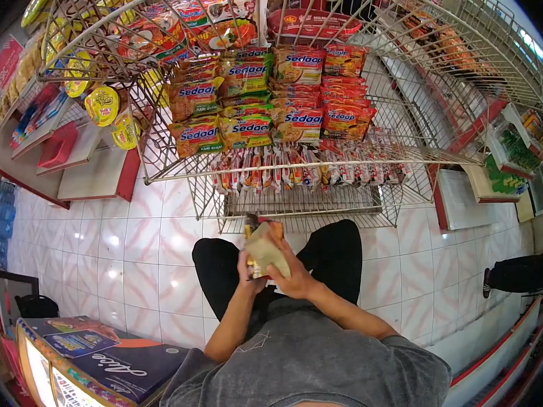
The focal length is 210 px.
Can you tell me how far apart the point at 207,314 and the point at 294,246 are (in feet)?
2.031

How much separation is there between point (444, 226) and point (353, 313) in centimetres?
125.8

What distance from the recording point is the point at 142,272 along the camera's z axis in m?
1.050

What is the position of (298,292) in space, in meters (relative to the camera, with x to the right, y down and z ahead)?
(0.056, 0.179, 0.392)

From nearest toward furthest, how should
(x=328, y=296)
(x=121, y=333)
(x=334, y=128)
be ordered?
1. (x=328, y=296)
2. (x=334, y=128)
3. (x=121, y=333)

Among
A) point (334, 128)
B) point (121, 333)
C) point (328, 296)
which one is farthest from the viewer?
point (121, 333)

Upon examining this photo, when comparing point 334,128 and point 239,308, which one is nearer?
point 239,308

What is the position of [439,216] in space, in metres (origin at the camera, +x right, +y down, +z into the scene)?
(1.198, 0.083, 1.121)

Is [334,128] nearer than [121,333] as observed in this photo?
Yes

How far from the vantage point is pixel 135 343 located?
0.708m

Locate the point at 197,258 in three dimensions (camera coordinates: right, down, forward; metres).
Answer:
(-0.245, 0.183, 0.647)

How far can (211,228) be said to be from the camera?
1163 millimetres

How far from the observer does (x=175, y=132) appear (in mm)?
459

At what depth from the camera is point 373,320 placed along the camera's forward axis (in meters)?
0.372

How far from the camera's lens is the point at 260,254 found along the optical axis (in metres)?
0.388

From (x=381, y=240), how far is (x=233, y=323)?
100.7cm

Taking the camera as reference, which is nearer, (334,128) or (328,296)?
(328,296)

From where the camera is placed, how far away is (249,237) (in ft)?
1.444

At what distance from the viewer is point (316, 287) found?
1.330 ft

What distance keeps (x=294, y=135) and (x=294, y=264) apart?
0.316 metres

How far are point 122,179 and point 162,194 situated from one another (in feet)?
1.089

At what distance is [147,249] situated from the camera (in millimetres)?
1101

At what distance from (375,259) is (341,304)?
0.828 m
